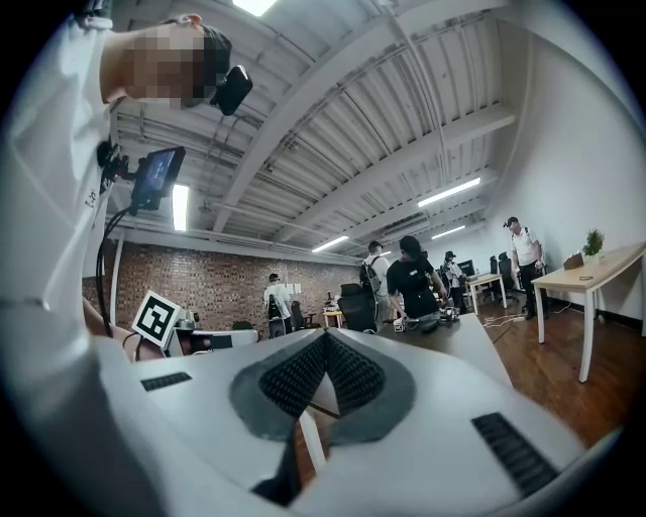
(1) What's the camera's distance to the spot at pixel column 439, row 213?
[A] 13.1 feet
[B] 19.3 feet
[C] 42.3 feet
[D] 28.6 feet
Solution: A
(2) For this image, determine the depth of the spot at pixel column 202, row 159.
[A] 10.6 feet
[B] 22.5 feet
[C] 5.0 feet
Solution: C
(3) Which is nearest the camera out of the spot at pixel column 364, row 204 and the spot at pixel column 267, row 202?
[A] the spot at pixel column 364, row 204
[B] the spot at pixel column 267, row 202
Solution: B
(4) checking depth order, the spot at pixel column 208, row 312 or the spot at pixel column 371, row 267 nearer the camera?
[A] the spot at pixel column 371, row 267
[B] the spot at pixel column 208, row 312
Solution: A
